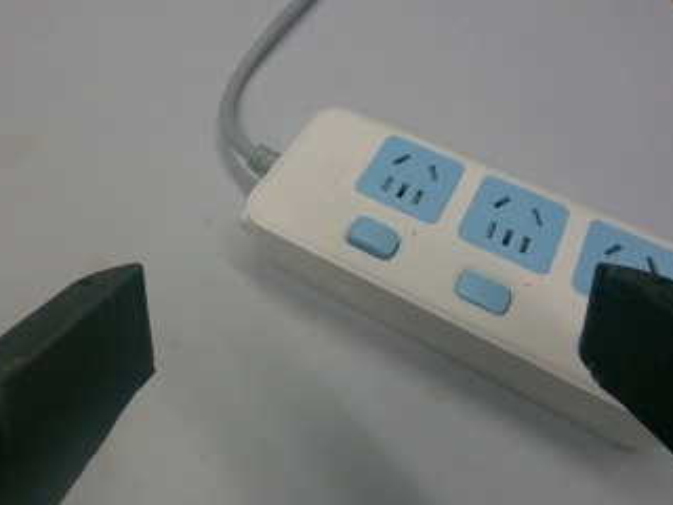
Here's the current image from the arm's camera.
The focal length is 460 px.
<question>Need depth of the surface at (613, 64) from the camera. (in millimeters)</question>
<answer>about 266 millimeters</answer>
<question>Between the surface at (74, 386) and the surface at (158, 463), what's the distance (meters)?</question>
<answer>about 0.10 meters</answer>
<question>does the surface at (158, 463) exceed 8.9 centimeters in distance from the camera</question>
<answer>yep</answer>
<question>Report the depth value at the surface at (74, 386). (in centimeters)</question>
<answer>about 7 centimeters</answer>
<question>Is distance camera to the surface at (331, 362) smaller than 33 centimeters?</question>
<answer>yep</answer>
